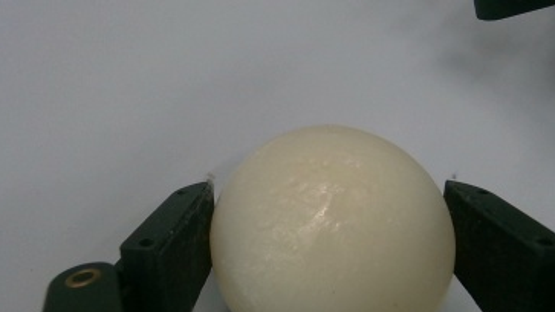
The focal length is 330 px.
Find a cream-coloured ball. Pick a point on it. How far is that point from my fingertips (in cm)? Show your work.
Where the fingertips would meet: pixel (322, 205), depth ≈ 11.4 cm
Cream-coloured ball: pixel (332, 243), depth ≈ 7.0 cm
Ahead = object depth - fingertip depth = 7.0 - 11.4 = -4.4 cm
Right of the fingertips ≈ -0.1 cm
Down from the fingertips ≈ 0.5 cm
Total distance = √(ahead² + right² + down²) = √((-4.4)² + (-0.1)² + 0.5²) = 4.4 cm
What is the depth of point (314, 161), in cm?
8.0
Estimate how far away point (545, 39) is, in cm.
17.6
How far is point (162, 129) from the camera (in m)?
0.139
